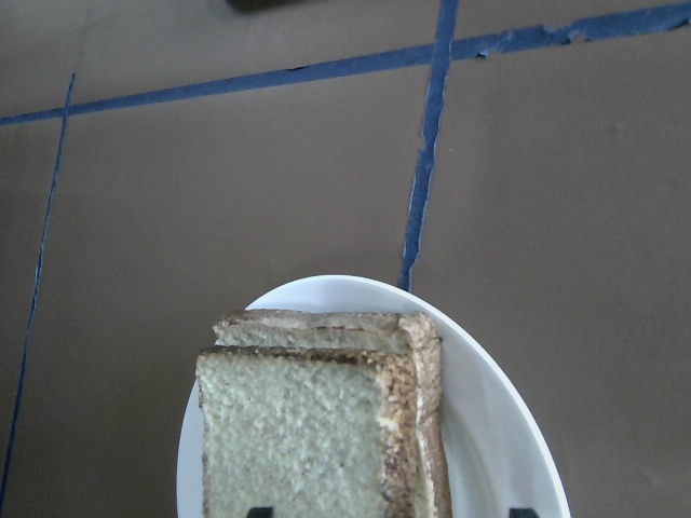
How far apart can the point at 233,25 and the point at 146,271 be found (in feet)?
0.606

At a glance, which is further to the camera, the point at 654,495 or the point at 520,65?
the point at 520,65

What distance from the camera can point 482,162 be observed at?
222 mm

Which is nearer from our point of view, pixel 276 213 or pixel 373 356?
pixel 373 356

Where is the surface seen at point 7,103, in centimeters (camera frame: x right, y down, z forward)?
(-39.6, -18.0, 57.8)

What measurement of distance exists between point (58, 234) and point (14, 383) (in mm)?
152

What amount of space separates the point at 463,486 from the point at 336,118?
0.192m

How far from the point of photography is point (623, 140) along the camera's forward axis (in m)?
0.189

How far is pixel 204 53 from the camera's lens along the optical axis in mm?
356

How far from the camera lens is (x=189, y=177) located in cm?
34.9

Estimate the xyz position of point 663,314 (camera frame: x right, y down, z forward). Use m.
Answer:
(0.111, 0.020, 0.175)

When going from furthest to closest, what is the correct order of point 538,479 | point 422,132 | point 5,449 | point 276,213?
point 5,449 > point 276,213 > point 422,132 > point 538,479

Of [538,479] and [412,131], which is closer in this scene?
[538,479]

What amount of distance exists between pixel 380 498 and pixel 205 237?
21.9cm

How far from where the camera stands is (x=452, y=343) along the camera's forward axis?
0.185 meters

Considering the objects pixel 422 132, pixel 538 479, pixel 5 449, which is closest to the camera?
pixel 538 479

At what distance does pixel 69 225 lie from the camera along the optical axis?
44.7cm

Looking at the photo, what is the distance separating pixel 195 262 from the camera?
0.333m

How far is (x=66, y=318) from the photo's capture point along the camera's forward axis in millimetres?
430

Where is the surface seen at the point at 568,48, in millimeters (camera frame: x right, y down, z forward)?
(91, -86, 206)

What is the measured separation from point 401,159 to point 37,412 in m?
0.404

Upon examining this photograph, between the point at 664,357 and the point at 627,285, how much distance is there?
0.028m

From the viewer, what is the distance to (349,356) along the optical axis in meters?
0.171
